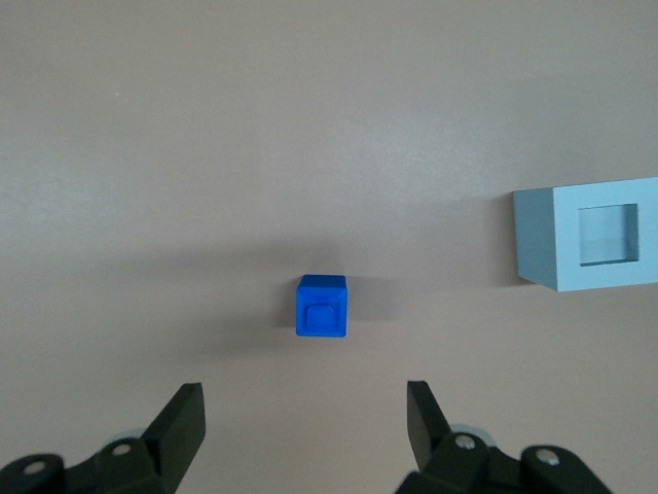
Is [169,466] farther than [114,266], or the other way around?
[114,266]

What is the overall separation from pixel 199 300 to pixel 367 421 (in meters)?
0.227

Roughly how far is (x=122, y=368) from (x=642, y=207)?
531mm

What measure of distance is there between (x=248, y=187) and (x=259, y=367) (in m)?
0.195

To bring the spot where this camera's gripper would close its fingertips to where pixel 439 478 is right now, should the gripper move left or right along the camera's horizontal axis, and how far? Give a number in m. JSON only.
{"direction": "right", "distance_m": 0.032}

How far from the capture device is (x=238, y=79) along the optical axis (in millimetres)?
401

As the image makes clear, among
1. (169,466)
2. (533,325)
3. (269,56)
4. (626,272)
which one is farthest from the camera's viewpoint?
(533,325)

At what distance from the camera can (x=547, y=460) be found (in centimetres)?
9.0

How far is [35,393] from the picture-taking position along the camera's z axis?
0.437 m

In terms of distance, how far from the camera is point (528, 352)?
0.427 meters

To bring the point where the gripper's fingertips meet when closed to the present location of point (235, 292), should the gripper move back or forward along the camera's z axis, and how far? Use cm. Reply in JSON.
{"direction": "forward", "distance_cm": 26.9}

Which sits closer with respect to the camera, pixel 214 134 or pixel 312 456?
pixel 214 134

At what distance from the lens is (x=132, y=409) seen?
0.438m

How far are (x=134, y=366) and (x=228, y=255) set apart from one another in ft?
0.539

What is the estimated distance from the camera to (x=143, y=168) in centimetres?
41.1

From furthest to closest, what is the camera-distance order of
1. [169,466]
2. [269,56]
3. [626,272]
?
[269,56] > [626,272] > [169,466]

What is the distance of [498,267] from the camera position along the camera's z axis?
418mm

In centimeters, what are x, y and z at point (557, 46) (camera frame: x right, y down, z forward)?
(22.6, -20.2, 39.5)

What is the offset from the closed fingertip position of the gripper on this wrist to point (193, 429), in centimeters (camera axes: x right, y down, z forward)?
(-3.6, 0.6, -2.6)

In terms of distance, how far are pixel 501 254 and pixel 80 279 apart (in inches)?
17.72

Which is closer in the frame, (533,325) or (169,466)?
(169,466)

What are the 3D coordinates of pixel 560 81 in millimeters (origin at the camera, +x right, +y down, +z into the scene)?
(231, -168, 398)

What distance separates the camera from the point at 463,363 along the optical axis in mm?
429

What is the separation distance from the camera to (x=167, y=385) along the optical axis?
0.435m

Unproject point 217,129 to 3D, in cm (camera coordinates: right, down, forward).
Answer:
(-11.9, -12.2, 40.6)

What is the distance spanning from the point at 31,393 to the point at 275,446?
277mm

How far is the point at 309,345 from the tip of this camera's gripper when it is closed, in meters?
0.280
